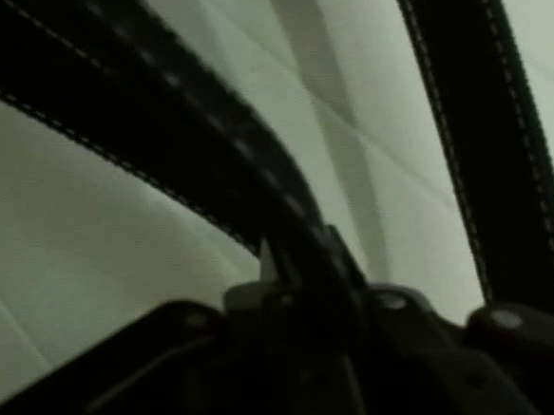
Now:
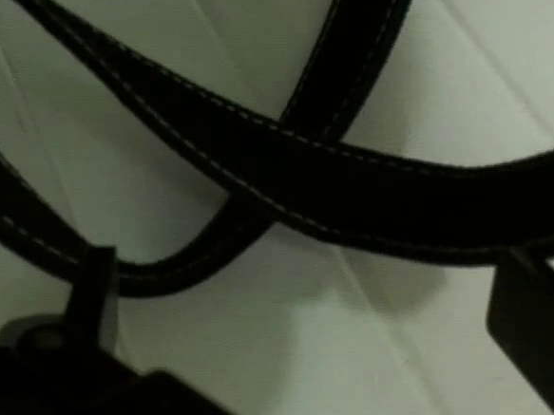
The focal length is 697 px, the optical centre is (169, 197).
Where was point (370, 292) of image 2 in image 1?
hidden
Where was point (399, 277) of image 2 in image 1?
hidden
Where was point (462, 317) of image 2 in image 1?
hidden
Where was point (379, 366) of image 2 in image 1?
hidden
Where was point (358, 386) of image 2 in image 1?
hidden
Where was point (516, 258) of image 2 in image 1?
on the gripper
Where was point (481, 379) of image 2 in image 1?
hidden
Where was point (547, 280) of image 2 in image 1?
on the gripper
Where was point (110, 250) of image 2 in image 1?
on the gripper
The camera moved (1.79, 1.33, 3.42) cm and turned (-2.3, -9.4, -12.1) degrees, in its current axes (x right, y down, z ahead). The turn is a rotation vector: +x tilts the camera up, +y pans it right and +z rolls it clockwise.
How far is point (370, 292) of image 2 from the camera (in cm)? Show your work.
Match in image 1: hidden, so can't triangulate
Estimated depth ≈ 23.5 cm
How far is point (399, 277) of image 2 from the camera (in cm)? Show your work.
Match in image 1: hidden, so can't triangulate
Estimated depth ≈ 23.5 cm
